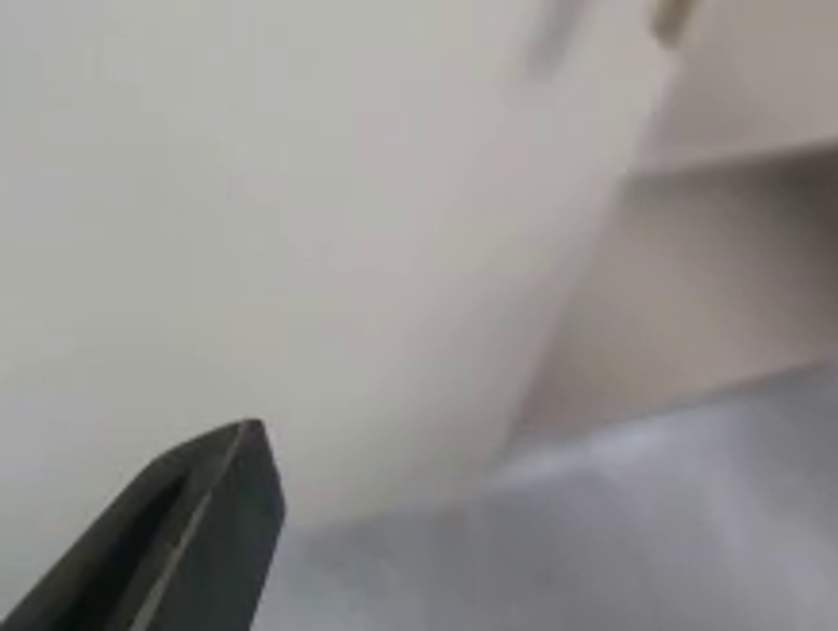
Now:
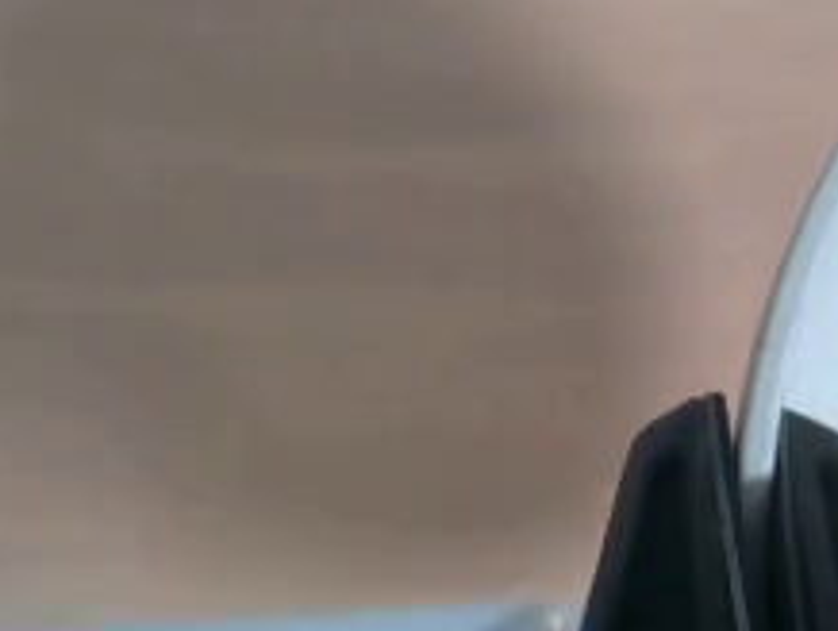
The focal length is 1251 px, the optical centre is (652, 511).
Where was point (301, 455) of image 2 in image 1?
out of view
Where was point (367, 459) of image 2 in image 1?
out of view
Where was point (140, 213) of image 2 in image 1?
out of view
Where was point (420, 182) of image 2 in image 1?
out of view
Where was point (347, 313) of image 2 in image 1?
out of view
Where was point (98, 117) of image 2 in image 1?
out of view
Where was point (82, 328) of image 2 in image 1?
out of view
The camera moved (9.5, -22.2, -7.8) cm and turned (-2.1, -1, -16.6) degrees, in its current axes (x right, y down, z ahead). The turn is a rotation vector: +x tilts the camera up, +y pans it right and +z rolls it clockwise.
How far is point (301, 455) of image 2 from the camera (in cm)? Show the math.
Same point in image 1: out of view, so can't triangulate
Depth by eye ≈ 21.7 cm
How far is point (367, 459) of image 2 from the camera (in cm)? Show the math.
Same point in image 1: out of view, so can't triangulate
Depth by eye ≈ 22.1 cm
